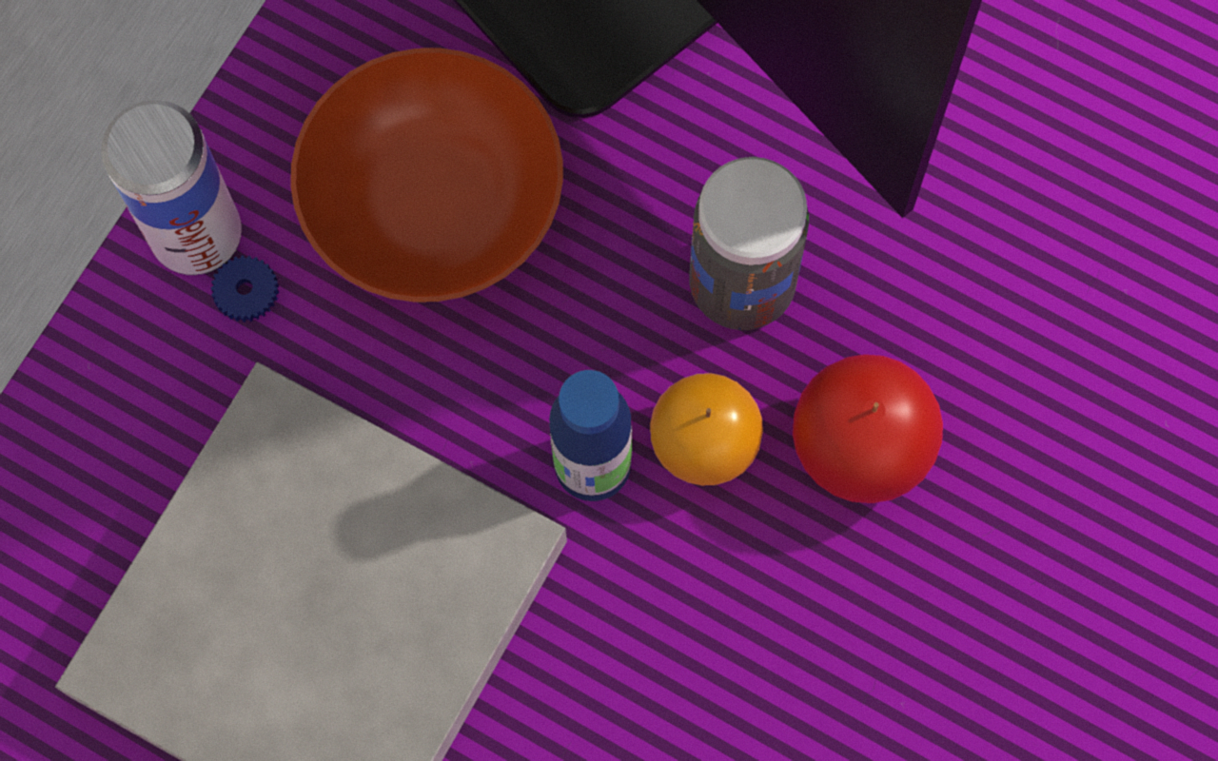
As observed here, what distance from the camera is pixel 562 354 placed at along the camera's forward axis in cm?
132.0

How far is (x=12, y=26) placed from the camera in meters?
2.251

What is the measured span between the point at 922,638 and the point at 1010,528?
7.9 centimetres

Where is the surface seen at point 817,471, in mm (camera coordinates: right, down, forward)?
(111, 48, 1251)

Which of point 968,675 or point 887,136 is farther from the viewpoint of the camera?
point 968,675

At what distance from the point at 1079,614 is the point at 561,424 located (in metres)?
0.309

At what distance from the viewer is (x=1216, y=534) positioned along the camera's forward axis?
4.224ft

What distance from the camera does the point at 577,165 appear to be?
135.3 cm

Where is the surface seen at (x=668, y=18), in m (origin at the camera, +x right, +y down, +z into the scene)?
(0.035, -0.211, 1.368)

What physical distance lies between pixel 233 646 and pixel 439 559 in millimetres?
117

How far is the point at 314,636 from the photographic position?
124.1cm

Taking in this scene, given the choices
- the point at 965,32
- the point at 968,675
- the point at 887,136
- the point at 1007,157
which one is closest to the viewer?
the point at 965,32

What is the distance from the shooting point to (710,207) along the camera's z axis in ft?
3.982

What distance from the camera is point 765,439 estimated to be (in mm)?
1305

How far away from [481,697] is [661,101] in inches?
14.25

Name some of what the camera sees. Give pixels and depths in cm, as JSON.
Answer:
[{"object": "box", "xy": [313, 594], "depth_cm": 124.7}, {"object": "can", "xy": [171, 186], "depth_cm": 121.0}]

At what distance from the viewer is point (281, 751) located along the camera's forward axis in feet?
4.014
